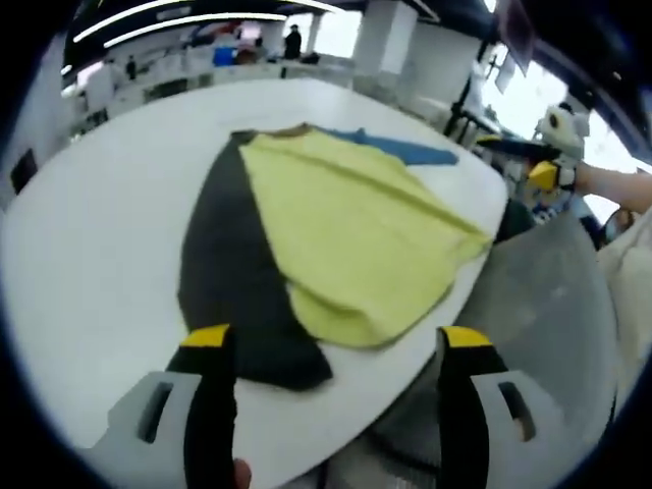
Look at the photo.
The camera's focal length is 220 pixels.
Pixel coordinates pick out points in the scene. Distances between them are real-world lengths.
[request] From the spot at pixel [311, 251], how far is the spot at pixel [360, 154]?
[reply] 25.3 centimeters
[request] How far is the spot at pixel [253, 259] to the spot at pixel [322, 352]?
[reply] 10.0 centimeters
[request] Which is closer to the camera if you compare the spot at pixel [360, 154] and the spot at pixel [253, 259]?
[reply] the spot at pixel [253, 259]
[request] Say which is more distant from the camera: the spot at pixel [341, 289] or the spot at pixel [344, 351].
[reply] the spot at pixel [341, 289]
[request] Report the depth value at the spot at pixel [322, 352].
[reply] 14.3 centimeters
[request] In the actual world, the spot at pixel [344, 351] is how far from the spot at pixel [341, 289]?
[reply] 5.4 centimeters
